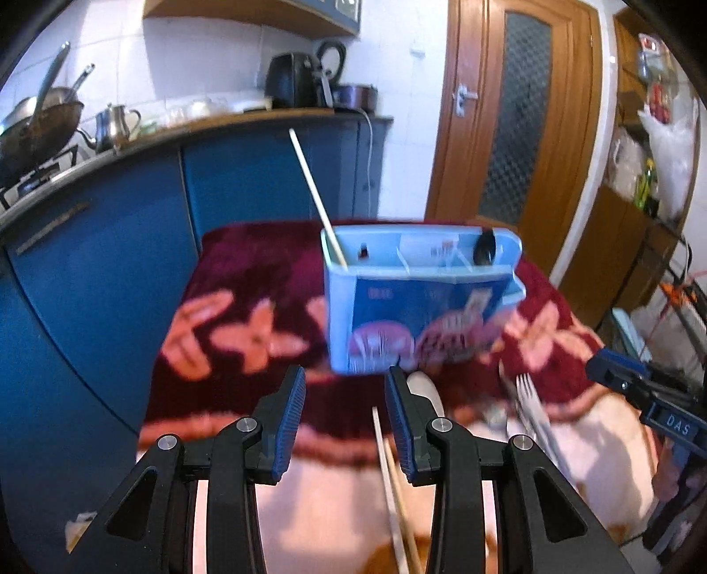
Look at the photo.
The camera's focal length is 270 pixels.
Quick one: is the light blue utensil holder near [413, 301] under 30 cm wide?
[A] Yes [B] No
[A]
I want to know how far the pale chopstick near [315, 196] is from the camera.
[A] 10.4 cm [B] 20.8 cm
[B]
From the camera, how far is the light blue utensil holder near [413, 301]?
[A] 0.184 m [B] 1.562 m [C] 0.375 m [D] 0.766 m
[A]
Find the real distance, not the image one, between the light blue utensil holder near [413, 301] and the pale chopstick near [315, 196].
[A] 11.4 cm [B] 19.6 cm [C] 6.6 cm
[A]
